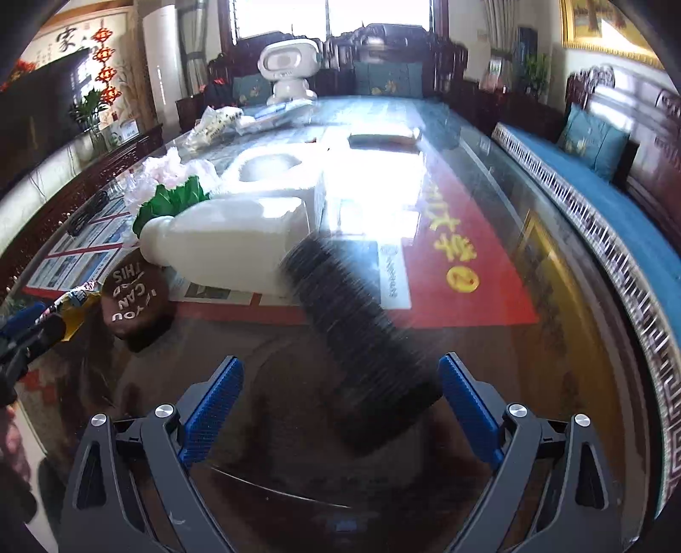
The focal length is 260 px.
Is the point at column 312, row 200 out past 0.3 m from the camera? Reply YES or NO.
=> NO
distance camera the black ribbed cylinder at column 362, row 340
Reply in plain English.
=> From the lens, the black ribbed cylinder at column 362, row 340 is about 0.113 m away.
Depth comparison between the point at column 240, row 258 and the point at column 352, row 181: which is farther? Reply in plain English.
=> Of the point at column 240, row 258 and the point at column 352, row 181, the one sitting further away is the point at column 352, row 181.
quick q: the point at column 152, row 184 under 0.38 m from the cam? Reply YES or NO.
=> YES
Report the depth value at the point at column 276, row 323. Reply in plain English.
=> The distance from the camera to the point at column 276, row 323 is 0.155 m.
What distance is the point at column 138, row 204 from the camera at? Reply in plain English.
=> The range from the camera to the point at column 138, row 204 is 0.200 m.
how far away is the black ribbed cylinder at column 362, row 340 from the point at column 240, row 258
Reply in plain English.
=> From the point at column 240, row 258 to the black ribbed cylinder at column 362, row 340 it is 0.093 m.
